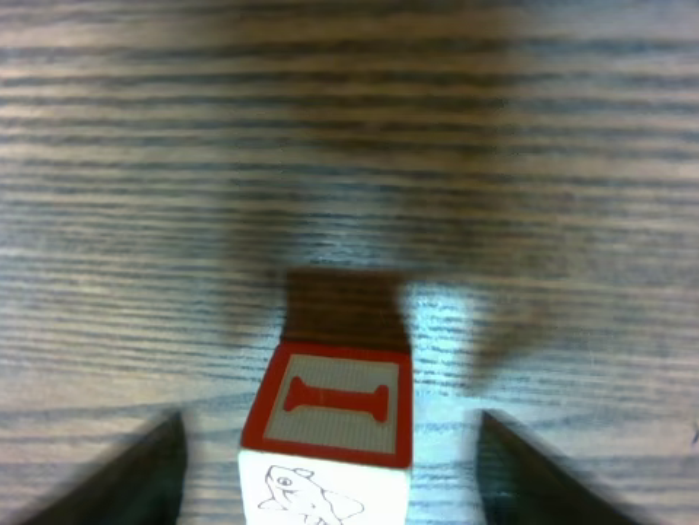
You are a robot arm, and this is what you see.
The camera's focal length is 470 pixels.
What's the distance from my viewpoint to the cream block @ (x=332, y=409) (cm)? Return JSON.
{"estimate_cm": 8.8}
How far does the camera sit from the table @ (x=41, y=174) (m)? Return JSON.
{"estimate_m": 0.093}
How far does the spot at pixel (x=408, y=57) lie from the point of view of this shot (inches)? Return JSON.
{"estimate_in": 3.0}
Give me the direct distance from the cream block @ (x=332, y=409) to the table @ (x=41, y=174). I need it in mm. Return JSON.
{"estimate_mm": 75}
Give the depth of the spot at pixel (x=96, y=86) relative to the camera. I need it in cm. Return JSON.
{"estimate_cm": 8.3}
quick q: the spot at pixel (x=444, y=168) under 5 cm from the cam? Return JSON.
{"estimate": false}
